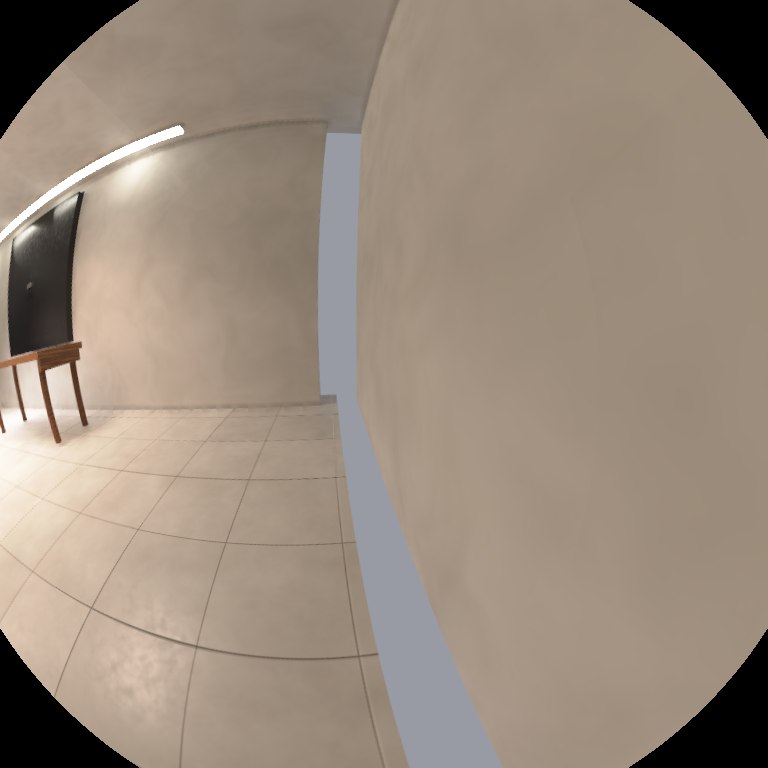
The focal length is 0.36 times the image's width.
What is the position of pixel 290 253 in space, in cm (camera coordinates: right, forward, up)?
(-76.5, 198.3, 106.8)

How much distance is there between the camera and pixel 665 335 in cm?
12.3

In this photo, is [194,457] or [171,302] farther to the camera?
[171,302]

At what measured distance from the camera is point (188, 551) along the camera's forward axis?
2.287ft

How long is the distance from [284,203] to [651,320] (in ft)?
8.151

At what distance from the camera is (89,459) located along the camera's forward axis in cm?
103.3

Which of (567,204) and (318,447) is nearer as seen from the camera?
(567,204)

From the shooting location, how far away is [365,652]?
1.517 ft

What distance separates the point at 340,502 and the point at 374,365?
0.704 metres

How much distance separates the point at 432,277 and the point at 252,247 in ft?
6.532

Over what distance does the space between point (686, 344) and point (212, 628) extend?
1052mm

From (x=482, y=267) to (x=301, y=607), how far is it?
0.945 metres

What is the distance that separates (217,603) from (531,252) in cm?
109.7

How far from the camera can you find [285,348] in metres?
2.175

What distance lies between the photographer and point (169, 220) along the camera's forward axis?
1.631m

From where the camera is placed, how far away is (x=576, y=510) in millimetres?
211

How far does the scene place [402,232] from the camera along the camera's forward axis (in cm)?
79.1

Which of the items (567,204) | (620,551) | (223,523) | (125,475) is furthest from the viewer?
(125,475)

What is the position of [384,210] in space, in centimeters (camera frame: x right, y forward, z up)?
(0.2, 103.4, 75.8)

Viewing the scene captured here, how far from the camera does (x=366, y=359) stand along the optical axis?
173.0cm

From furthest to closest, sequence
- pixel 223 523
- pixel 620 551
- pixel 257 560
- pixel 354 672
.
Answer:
pixel 223 523
pixel 257 560
pixel 354 672
pixel 620 551

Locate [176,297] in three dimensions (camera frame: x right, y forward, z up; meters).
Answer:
(-1.824, 1.847, 0.760)

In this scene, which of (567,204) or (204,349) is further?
(204,349)
